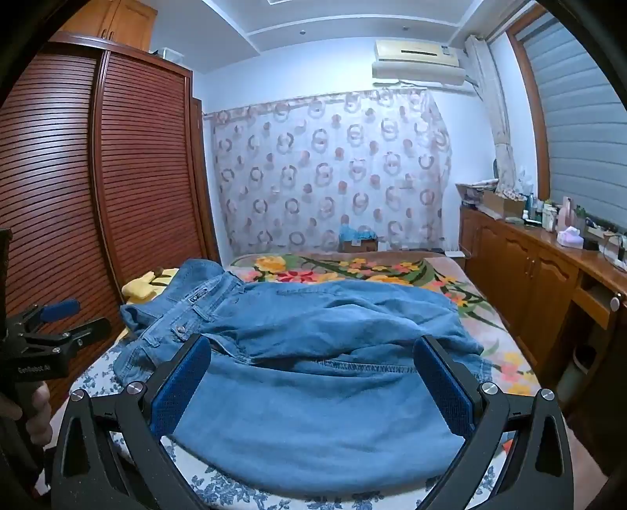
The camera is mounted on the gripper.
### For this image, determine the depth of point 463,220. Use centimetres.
192.2 centimetres

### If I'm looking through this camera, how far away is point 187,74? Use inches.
41.0 inches

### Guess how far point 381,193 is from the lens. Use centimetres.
207.3 centimetres

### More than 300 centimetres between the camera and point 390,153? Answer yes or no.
no

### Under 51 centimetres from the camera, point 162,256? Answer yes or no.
no

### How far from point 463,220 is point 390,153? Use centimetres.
87.4 centimetres

